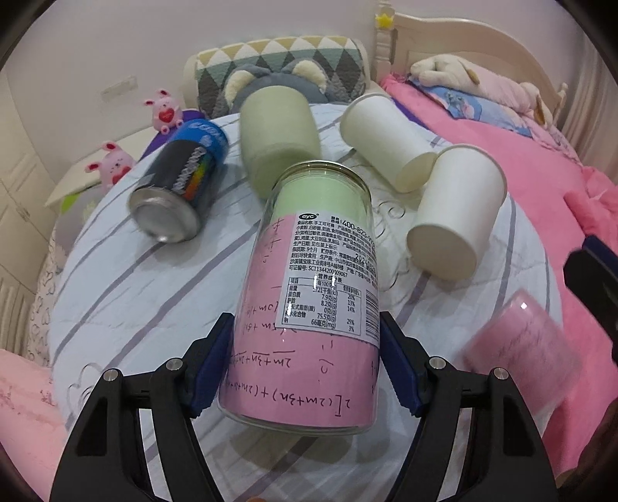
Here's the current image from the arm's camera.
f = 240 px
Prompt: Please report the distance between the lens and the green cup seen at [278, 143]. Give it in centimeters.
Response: 16.2 cm

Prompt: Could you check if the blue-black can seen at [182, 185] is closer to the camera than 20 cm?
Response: yes

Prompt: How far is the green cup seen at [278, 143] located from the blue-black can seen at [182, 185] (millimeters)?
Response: 77 mm

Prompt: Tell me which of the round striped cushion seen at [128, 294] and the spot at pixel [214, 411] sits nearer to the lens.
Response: the spot at pixel [214, 411]

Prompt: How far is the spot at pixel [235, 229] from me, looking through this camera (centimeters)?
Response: 18.6 cm

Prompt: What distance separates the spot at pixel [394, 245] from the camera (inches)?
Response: 6.7 in

